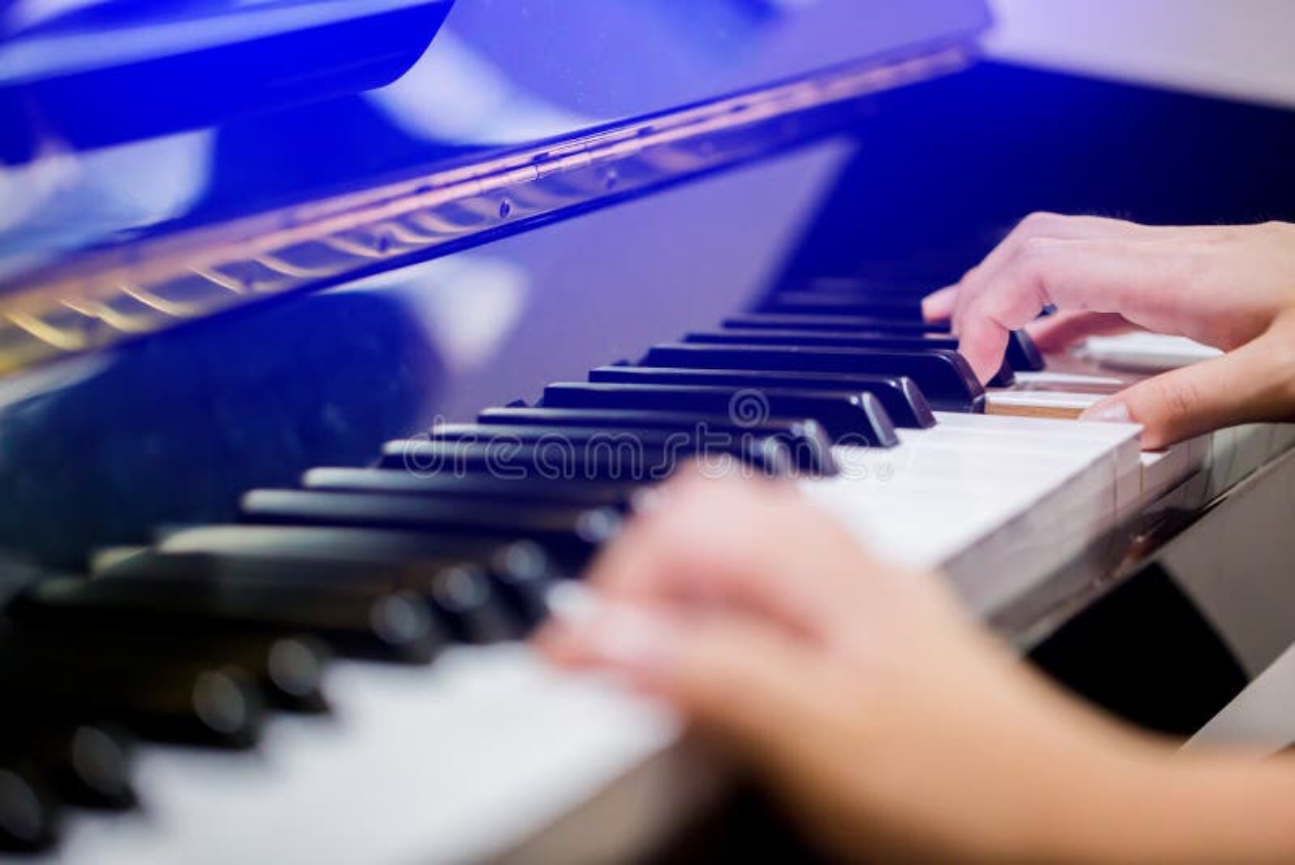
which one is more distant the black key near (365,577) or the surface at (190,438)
surface at (190,438)
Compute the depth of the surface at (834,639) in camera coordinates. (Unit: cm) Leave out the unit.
36.4
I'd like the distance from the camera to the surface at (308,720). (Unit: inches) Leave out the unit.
14.6
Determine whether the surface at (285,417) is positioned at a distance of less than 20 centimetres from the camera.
no
